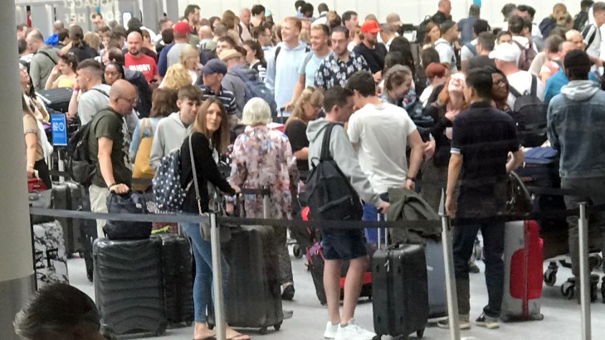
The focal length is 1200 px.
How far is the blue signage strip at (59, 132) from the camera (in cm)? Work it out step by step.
Opposite edges: (57, 113), (60, 146)
Real span ≈ 30.8 cm
Span in the image = √((60 − 57)² + (146 − 113)²) = 33 px
Distance from the camera = focal length × real span ÷ span in the image = 1200 × 30.8 ÷ 33 = 1120.0 cm
